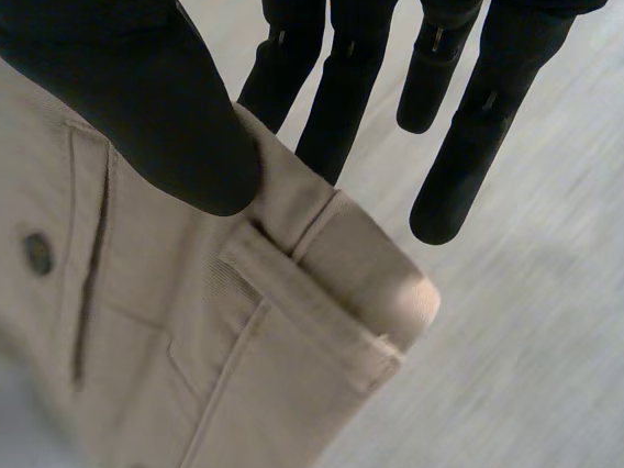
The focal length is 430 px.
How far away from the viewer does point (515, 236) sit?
532 millimetres

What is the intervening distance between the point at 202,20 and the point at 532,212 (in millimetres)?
589

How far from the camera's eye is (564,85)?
0.597 meters

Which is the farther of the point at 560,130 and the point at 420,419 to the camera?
the point at 560,130

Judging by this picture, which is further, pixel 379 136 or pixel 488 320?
pixel 379 136

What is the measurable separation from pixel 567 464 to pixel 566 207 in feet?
0.949

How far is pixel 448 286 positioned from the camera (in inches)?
20.48

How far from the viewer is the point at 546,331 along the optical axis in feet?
1.611

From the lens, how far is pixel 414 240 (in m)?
0.544

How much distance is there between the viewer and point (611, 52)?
60.7 cm

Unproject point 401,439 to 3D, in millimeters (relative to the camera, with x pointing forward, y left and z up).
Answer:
(469, -97, -222)

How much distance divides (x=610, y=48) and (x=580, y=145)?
0.168 metres

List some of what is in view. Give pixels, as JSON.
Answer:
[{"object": "buttoned pocket", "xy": [37, 254]}]

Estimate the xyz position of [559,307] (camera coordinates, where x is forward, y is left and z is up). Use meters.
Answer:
(0.498, -0.283, -0.084)

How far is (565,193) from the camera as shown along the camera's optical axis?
0.544 metres

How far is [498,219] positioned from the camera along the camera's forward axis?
1.777 ft

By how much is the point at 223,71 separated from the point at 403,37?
281mm
